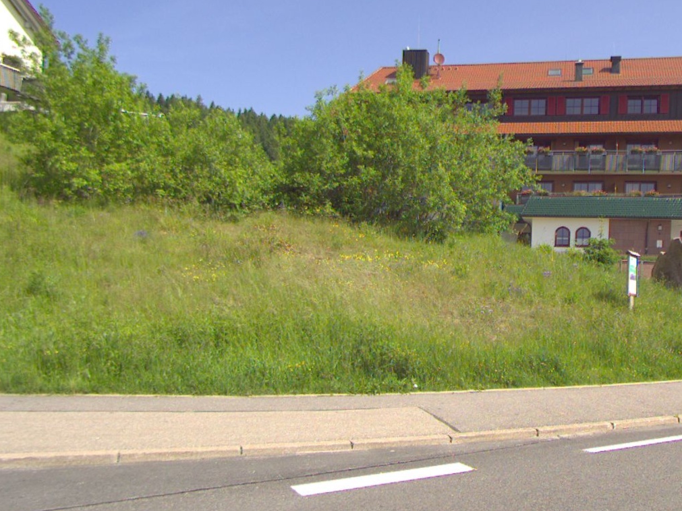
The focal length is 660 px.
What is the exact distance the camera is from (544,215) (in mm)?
41402

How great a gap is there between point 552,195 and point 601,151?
8.44m

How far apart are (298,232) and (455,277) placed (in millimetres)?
4703

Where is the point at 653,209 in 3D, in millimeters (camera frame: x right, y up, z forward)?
(18938, 2713, 38600)

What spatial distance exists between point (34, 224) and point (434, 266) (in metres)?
8.29

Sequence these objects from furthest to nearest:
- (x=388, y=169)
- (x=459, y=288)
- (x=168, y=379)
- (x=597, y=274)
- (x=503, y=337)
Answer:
(x=388, y=169)
(x=597, y=274)
(x=459, y=288)
(x=503, y=337)
(x=168, y=379)

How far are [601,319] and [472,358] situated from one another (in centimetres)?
309

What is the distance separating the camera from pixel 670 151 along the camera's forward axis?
142 ft

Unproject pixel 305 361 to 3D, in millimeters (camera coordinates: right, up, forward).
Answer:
(-447, -1341, 8828)

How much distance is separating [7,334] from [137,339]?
6.08 ft

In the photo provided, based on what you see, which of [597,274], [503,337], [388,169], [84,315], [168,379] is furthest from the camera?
[388,169]

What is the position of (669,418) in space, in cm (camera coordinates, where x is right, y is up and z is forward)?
(376, -180, 719)

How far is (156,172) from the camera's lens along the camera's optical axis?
17858 mm

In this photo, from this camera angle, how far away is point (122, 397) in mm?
7601

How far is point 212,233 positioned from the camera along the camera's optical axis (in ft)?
49.0

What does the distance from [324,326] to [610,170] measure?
4146cm

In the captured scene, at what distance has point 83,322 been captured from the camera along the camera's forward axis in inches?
384

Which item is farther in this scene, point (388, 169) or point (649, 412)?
point (388, 169)

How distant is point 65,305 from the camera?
1125 centimetres

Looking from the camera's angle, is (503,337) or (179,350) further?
(503,337)

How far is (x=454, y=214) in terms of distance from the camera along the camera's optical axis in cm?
1804

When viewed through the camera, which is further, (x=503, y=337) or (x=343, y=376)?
(x=503, y=337)

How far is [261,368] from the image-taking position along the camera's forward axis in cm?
851
